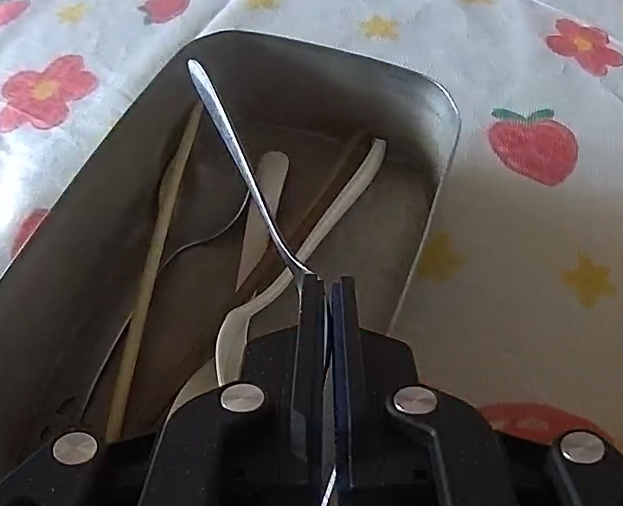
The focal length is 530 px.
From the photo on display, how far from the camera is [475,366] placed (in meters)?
0.197

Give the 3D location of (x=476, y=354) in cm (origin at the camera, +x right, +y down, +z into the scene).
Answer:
(6.3, 4.1, 19.9)

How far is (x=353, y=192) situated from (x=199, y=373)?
0.099m

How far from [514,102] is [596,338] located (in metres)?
0.138

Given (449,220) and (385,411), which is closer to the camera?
(385,411)

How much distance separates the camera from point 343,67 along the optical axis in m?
0.214

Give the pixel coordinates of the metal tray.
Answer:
[438, 167]

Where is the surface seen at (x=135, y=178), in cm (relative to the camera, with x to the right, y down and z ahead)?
(-7.4, -2.9, 21.2)

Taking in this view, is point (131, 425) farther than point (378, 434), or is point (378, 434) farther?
point (131, 425)

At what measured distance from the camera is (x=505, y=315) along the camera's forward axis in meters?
0.207

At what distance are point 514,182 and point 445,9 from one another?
0.144m

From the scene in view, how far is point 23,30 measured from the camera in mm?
316

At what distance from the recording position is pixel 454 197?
0.237m

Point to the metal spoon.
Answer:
(243, 167)

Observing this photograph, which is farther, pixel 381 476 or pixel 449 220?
pixel 449 220

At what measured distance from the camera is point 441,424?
7.8 centimetres

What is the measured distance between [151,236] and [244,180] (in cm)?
4.8

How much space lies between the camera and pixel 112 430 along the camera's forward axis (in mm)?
181

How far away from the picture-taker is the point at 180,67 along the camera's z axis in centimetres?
21.4
